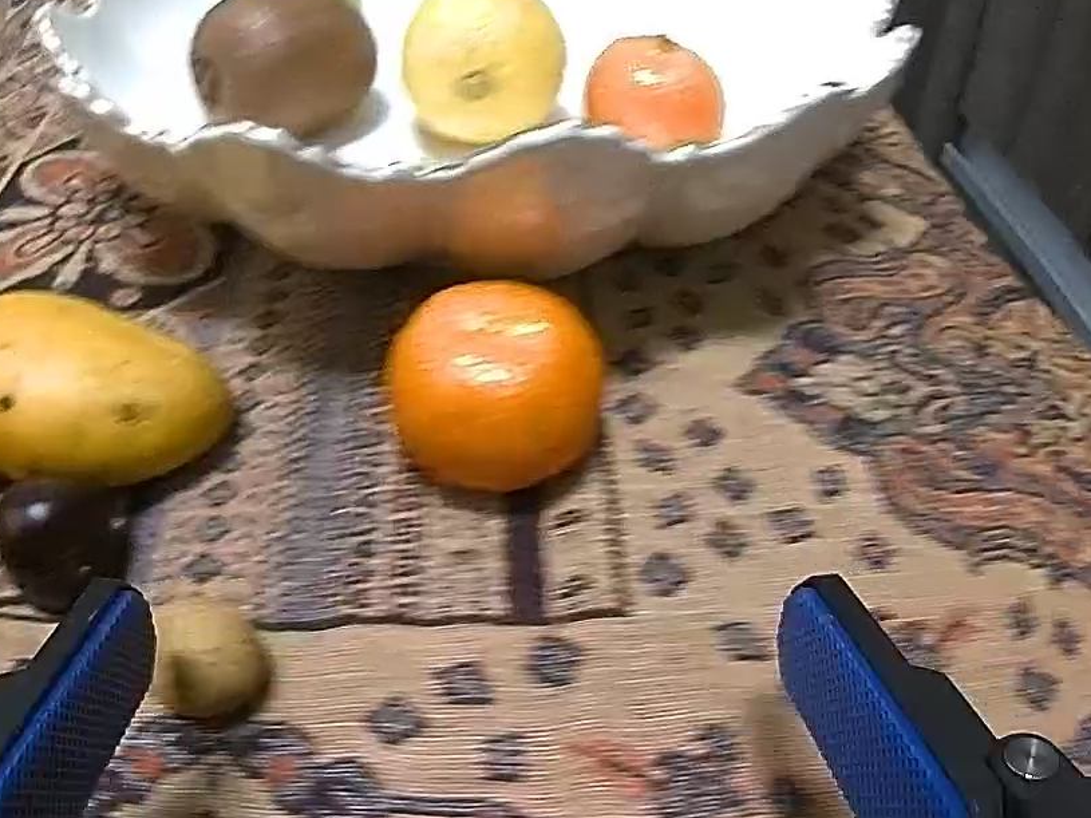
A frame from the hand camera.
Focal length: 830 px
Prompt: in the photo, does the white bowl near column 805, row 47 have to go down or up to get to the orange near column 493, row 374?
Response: down

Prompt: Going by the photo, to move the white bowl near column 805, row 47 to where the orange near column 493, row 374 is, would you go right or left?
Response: left

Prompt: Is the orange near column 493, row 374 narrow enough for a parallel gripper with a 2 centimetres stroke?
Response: no

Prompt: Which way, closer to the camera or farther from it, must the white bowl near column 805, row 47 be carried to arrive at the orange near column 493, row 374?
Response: closer

